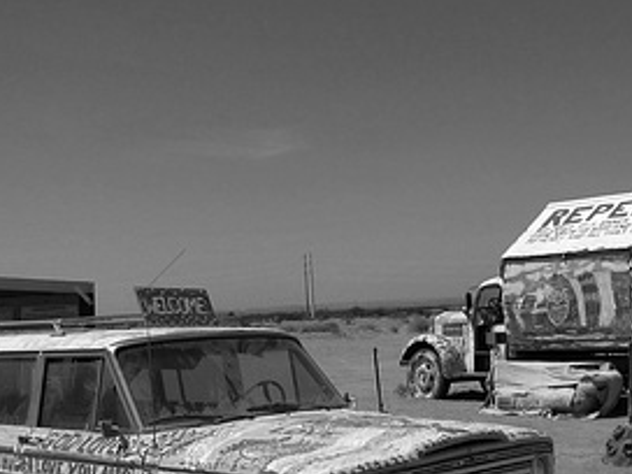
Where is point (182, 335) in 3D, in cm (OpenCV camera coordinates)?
(-80, 60, 667)

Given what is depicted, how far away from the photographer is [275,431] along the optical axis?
5920 mm

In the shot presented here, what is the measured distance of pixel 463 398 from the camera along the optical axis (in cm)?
2163

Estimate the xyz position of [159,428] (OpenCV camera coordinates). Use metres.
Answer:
(-0.86, 1.06, 6.11)

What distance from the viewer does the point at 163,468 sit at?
583 cm

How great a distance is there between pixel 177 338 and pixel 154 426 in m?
0.66

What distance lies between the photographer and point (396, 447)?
17.7ft

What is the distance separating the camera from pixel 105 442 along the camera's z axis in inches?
248

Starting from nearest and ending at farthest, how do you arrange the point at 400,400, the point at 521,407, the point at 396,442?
1. the point at 396,442
2. the point at 521,407
3. the point at 400,400

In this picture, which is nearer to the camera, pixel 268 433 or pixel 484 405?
pixel 268 433

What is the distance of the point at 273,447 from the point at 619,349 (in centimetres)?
1369

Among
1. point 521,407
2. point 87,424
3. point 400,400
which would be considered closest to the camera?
point 87,424

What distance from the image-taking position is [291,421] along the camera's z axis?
6.22 meters

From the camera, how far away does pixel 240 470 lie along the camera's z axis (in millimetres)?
5431

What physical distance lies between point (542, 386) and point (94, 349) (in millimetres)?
12749

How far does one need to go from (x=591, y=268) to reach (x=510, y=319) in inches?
77.3

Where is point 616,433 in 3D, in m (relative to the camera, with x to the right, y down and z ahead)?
(3.43, 2.24, 12.51)

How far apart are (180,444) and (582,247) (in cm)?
1380

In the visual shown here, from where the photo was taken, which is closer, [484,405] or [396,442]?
[396,442]

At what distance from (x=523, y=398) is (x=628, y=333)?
2.02m

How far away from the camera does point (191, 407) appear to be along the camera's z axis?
638cm

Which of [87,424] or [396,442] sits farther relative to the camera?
[87,424]

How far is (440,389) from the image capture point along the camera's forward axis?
21598 millimetres
